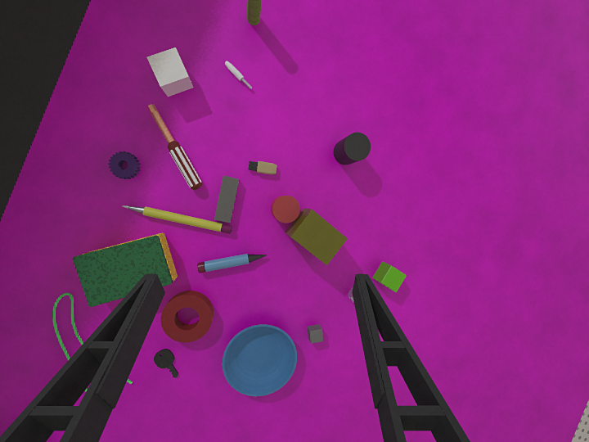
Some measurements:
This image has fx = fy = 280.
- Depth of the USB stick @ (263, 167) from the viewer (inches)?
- 15.6 in
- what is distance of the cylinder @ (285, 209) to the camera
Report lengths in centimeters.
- 38.6 cm
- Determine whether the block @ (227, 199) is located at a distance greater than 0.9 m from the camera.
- nope
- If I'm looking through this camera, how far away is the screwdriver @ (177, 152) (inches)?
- 14.5 in
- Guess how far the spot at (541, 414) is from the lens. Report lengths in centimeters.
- 52.7 cm
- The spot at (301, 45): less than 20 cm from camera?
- nope
